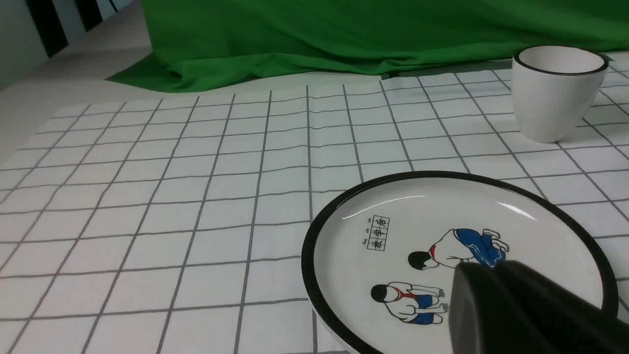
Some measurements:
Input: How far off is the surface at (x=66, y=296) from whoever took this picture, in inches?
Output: 12.1 in
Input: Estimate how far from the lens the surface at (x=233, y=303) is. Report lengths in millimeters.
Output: 291 mm
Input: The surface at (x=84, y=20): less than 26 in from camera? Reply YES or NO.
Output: NO
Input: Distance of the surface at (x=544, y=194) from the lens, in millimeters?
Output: 361 mm
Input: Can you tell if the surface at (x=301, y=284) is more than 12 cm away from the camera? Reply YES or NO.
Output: YES
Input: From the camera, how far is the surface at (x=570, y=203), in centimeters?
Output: 35.1 cm
